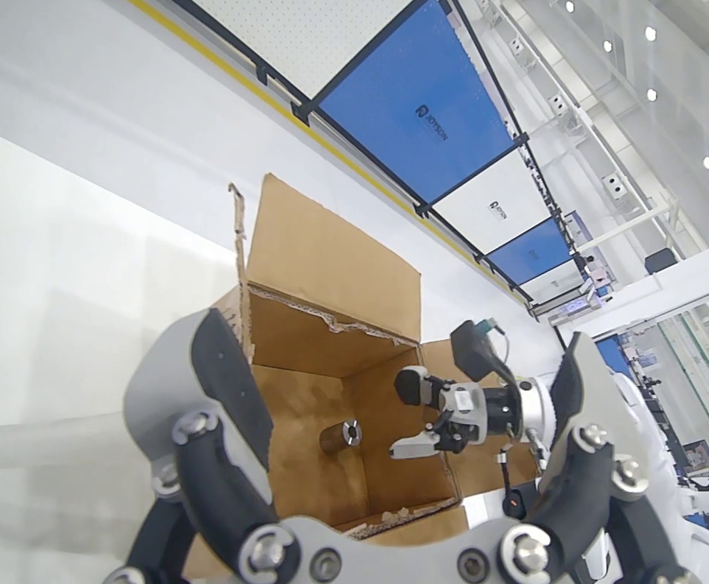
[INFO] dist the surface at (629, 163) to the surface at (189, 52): 609 centimetres
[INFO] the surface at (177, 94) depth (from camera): 173 centimetres
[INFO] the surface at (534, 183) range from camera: 310 centimetres
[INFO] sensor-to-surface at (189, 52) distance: 196 centimetres
